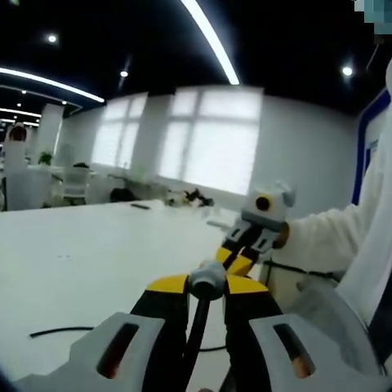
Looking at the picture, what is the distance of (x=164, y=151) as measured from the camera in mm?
2837

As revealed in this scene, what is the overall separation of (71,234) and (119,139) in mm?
3145

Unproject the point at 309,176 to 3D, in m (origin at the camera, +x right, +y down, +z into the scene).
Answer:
(1.523, -0.264, 1.964)

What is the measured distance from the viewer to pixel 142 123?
9.886ft

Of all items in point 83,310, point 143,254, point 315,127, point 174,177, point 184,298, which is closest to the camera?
point 184,298

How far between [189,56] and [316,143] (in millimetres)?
2350

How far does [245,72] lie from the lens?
217.5cm

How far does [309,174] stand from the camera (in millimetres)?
1956

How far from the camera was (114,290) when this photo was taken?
1.316ft

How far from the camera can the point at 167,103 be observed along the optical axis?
2.785 metres

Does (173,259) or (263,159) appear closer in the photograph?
(173,259)

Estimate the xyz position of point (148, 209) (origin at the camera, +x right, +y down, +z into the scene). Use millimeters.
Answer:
(-387, 110, 1385)

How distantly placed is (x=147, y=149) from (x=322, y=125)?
2912 millimetres

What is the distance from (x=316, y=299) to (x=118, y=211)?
119.5cm

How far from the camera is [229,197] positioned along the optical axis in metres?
2.452

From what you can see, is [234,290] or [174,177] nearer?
[234,290]

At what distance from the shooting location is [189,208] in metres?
1.736

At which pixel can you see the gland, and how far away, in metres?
[207, 280], 0.092 metres
